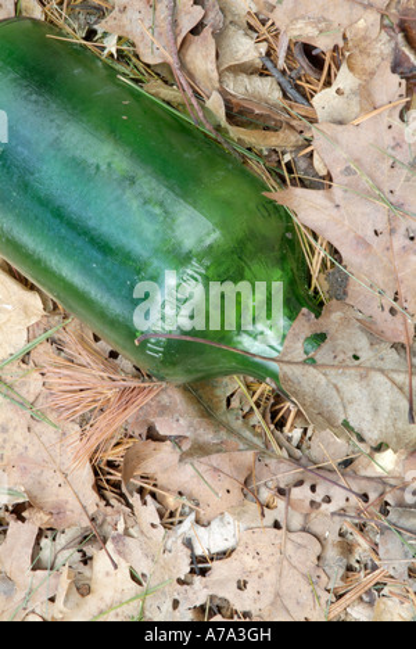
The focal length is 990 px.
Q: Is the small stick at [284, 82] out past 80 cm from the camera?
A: no
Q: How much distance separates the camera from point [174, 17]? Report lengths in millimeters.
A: 492 mm
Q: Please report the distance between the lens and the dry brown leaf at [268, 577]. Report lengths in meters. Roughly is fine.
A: 0.51 m
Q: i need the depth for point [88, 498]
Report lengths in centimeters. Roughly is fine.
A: 54 cm
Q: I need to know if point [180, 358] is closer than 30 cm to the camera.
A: no
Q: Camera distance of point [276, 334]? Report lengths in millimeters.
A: 463 mm
